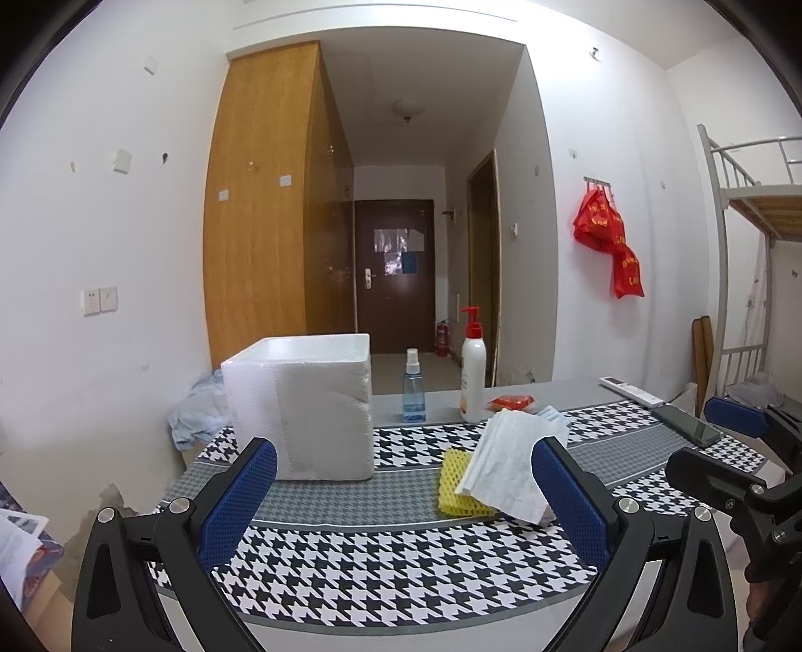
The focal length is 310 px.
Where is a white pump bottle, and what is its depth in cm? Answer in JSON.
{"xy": [472, 369], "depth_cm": 50.0}
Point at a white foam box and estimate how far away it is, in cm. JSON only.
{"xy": [306, 406], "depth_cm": 33.8}
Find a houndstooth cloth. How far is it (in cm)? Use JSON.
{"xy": [401, 567], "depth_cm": 23.2}
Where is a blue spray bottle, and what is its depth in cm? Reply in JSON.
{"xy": [414, 386], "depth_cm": 52.9}
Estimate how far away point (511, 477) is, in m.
0.295
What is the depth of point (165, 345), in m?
1.066
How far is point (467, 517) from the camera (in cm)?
29.5
